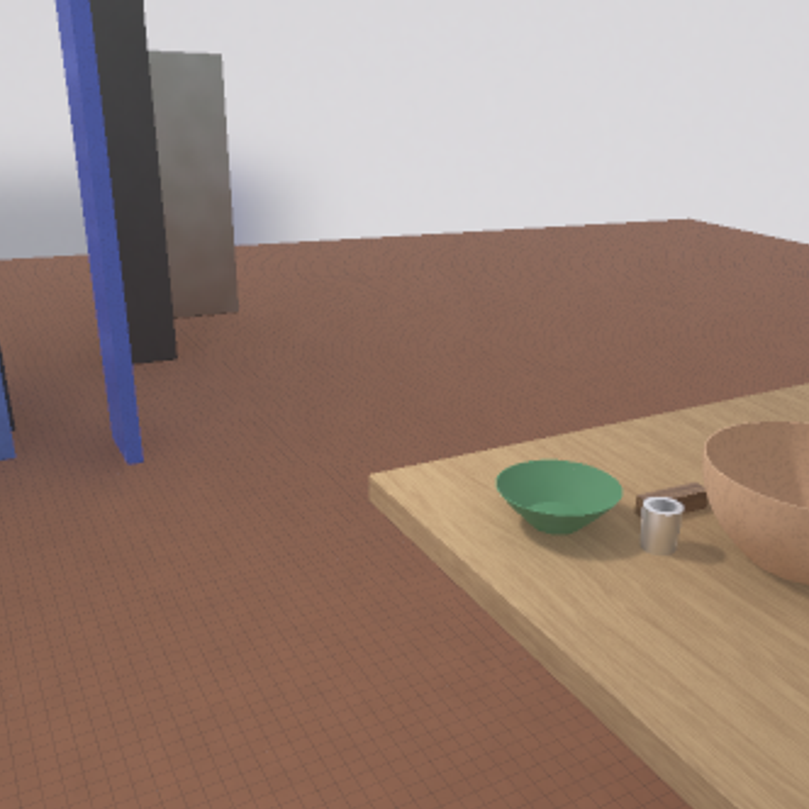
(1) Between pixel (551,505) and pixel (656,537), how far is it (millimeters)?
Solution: 106
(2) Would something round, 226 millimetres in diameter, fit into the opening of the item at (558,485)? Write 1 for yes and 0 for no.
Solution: 0
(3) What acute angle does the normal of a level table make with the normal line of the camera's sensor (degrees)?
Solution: 69
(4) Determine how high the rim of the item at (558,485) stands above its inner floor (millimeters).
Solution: 29
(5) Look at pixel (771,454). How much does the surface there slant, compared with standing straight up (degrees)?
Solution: 18
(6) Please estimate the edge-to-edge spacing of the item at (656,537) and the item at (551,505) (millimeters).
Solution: 19
